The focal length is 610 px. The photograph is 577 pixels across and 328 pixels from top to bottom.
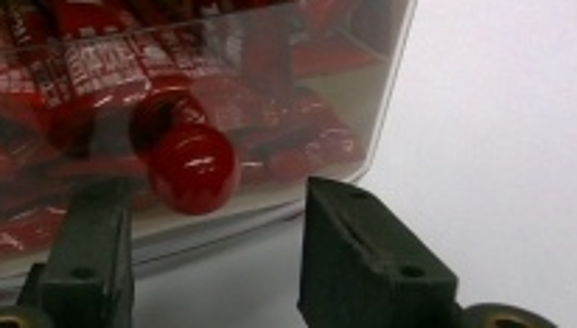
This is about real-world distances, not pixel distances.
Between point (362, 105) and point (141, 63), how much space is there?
56 millimetres

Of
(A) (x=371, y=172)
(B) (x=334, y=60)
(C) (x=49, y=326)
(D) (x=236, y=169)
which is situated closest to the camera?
(C) (x=49, y=326)

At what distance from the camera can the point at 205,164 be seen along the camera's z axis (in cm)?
11.0

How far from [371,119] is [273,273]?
0.050 metres

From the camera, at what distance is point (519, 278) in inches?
7.10

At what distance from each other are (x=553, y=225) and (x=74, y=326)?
0.167m

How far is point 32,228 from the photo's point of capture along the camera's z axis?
125 millimetres

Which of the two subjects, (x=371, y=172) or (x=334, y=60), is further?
(x=371, y=172)

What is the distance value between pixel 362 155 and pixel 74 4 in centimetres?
7.9

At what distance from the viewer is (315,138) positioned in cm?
14.8

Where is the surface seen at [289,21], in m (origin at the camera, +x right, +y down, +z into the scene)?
(0.000, -0.029, 0.126)

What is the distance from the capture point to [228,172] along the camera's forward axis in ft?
0.367

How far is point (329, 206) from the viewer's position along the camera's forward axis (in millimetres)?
96

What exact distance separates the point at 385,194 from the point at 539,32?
145 millimetres

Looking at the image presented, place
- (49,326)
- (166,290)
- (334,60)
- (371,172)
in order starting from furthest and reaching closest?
(371,172) > (166,290) > (334,60) > (49,326)

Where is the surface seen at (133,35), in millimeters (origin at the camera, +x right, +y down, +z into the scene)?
(-32, -27, 124)

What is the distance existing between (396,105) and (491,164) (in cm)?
4.2

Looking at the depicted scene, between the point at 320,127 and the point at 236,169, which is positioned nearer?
the point at 236,169

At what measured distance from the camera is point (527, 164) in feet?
0.730

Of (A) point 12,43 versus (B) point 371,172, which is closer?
(A) point 12,43

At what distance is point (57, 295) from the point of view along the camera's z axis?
2.71 inches

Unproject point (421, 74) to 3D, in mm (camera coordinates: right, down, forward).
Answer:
(52, -36, 263)

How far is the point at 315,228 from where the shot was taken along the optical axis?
0.098m
